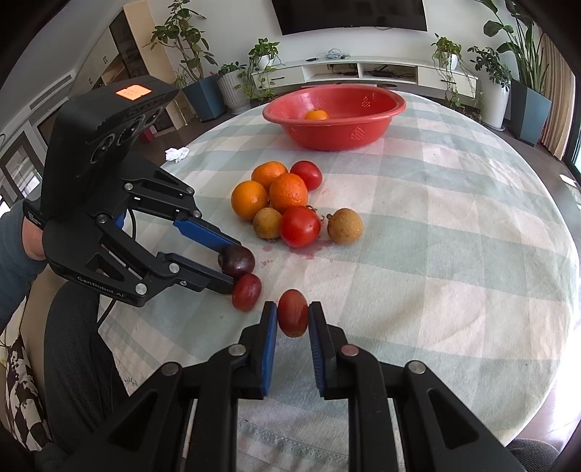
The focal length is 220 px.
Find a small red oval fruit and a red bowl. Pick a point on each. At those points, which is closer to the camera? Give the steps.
Small red oval fruit: at (293, 308), depth ≈ 11.9 cm
Red bowl: at (348, 131), depth ≈ 21.3 cm
Compare the depths: 11.9 < 21.3
Answer: small red oval fruit
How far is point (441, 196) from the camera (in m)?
0.179
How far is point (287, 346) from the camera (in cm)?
13.4
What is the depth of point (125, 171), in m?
0.130
